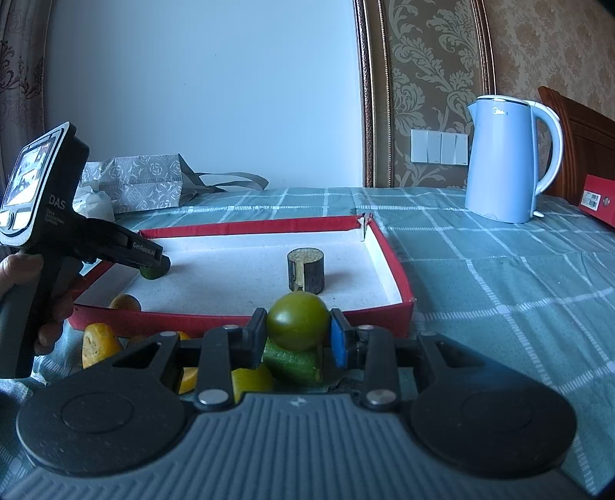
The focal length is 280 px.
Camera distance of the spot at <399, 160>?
713 mm
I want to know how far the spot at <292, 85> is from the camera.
708 mm
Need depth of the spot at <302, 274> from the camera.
259 mm
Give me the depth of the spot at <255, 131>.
772 mm
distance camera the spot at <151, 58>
706 mm
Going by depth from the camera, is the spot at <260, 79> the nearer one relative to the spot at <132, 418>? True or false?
false
